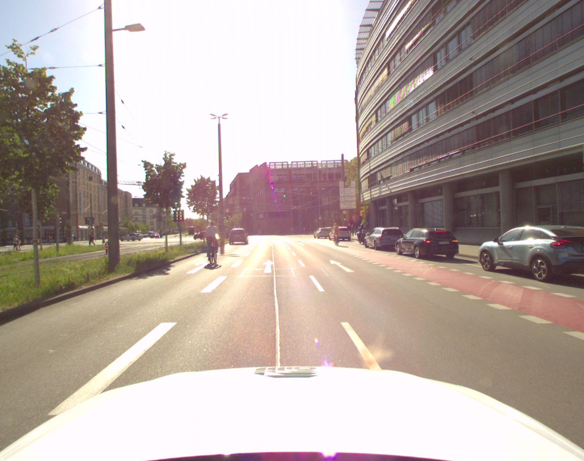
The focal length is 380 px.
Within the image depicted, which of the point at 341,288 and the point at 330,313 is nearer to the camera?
the point at 330,313

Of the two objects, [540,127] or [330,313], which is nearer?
[330,313]

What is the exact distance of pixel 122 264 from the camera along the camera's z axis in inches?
514

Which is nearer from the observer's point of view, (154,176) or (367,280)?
(367,280)

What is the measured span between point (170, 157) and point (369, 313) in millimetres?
16151

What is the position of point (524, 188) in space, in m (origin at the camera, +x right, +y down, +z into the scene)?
(13.02, -2.33, 21.53)

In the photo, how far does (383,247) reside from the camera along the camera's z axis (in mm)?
27014

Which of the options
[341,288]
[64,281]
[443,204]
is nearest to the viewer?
[341,288]

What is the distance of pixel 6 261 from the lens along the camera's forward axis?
2156cm

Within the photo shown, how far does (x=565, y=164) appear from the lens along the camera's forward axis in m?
18.6

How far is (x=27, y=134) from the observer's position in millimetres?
8853

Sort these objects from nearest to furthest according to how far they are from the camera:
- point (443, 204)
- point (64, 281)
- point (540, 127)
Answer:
point (64, 281), point (540, 127), point (443, 204)

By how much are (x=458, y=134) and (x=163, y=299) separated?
23128 mm

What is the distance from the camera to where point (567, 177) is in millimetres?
18314

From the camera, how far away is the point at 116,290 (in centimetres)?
954

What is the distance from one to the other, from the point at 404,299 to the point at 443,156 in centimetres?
2158

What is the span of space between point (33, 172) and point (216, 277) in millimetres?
5609

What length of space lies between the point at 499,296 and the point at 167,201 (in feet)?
54.0

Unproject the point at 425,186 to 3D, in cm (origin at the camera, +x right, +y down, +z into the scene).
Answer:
(1059, -344, 3024)

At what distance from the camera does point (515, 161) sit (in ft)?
66.2

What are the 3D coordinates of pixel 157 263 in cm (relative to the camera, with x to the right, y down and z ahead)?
(-552, 134, 1529)

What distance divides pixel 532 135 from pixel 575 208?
3896mm

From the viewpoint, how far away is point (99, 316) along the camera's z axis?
21.6ft
